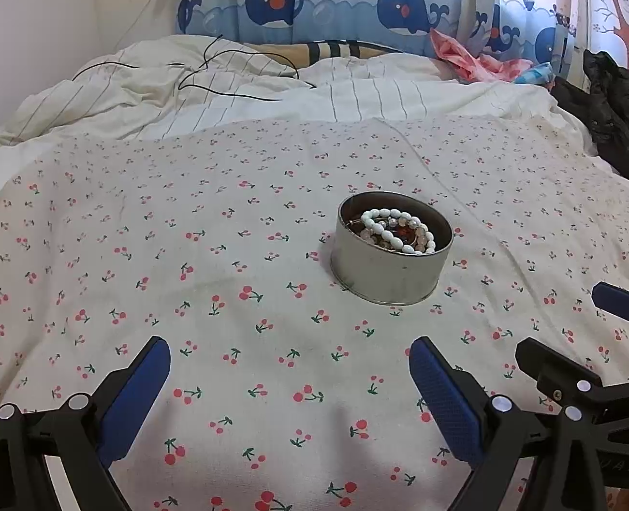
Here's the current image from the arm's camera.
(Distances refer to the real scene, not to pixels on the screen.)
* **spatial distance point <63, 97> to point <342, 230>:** 64 centimeters.
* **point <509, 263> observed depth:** 24 centimeters.
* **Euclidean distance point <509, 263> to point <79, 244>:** 44 centimeters.
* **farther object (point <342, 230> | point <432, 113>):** Point <432, 113>.
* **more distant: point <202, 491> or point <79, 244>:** Point <79, 244>.
